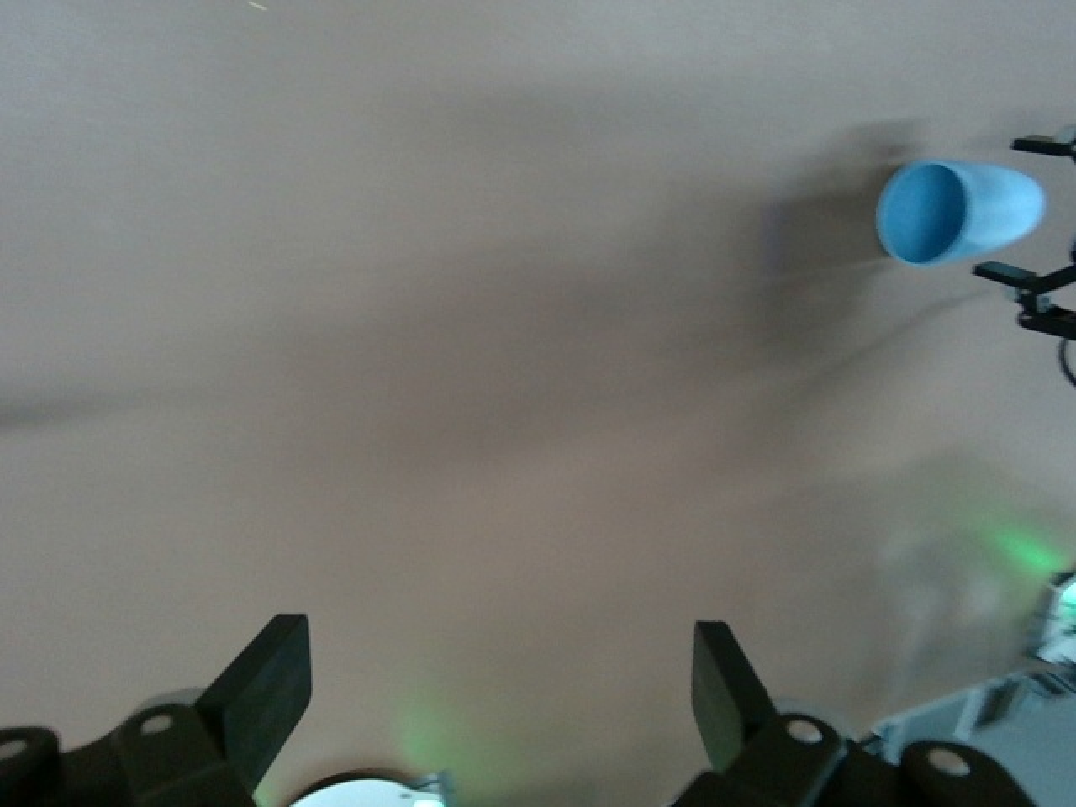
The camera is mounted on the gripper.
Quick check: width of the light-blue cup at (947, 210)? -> about 7.2 centimeters
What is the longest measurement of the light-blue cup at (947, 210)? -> about 13.6 centimeters
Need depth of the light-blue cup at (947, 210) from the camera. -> about 52.3 centimeters
